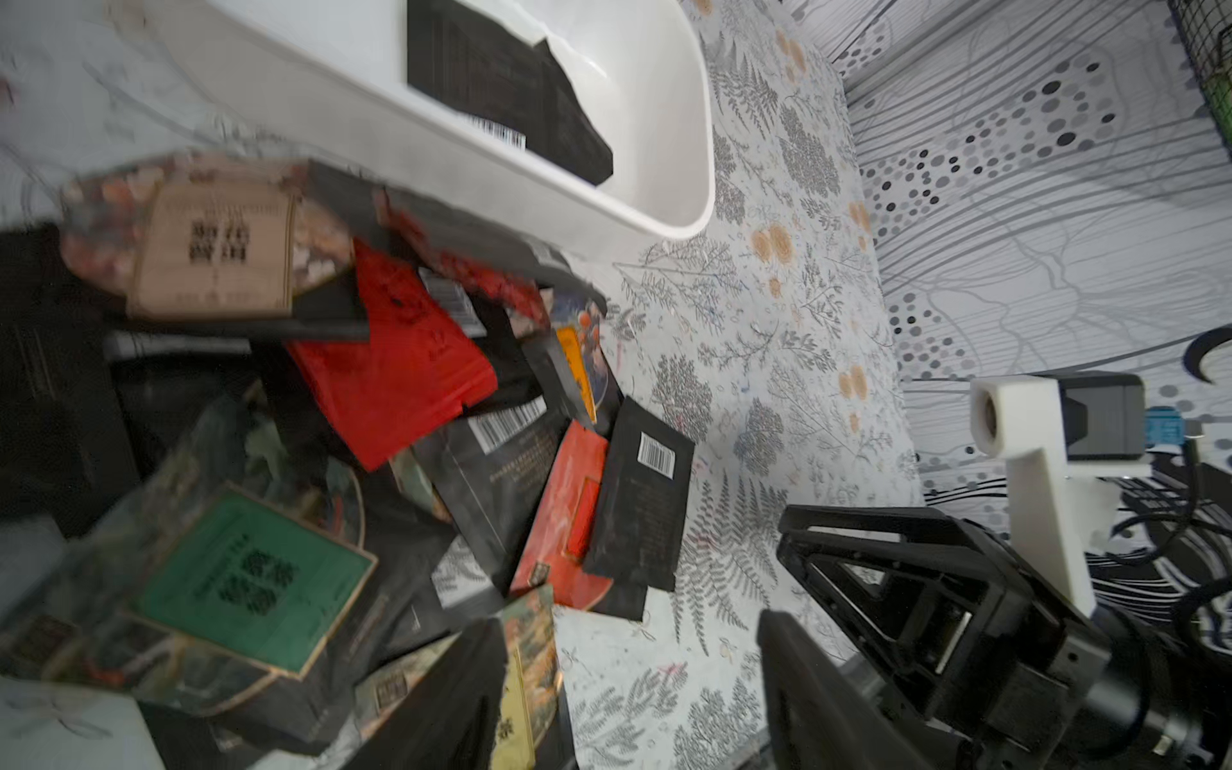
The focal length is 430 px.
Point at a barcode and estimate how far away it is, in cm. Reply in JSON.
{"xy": [498, 426], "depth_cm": 19.0}
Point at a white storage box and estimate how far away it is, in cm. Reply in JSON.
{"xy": [301, 62], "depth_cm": 13.0}
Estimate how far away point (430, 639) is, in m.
0.166
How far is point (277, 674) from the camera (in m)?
0.134
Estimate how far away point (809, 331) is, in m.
0.443
